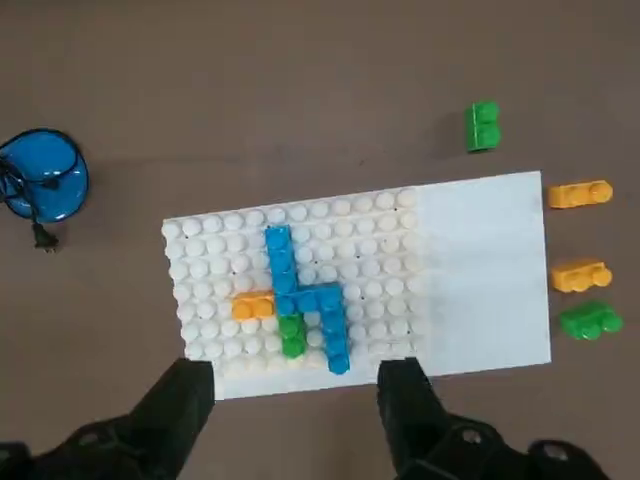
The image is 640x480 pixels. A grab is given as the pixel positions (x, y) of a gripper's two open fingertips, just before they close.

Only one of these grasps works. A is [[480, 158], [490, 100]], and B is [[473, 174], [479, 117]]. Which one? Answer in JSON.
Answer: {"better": "A", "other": "finger_hits_object"}

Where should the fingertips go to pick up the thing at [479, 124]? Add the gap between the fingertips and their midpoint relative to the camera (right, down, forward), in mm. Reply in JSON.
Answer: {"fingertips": [[474, 97], [485, 157]], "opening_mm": 84, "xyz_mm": [224, -166, 549]}

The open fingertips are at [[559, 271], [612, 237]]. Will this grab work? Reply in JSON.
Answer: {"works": false, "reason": "finger_hits_object"}

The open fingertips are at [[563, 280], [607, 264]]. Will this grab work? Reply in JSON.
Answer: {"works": false, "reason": "finger_hits_object"}

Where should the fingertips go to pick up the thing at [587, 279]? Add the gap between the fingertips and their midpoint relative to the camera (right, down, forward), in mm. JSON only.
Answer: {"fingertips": [[575, 249], [577, 298]], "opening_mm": 76, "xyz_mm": [380, 45, 576]}

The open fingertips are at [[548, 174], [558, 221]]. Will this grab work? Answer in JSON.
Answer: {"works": true}

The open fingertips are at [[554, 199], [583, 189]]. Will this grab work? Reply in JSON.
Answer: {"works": false, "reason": "too_narrow"}

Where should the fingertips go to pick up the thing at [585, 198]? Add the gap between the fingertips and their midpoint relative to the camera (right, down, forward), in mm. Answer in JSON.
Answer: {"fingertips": [[573, 177], [575, 211]], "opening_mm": 50, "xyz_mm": [369, -74, 563]}

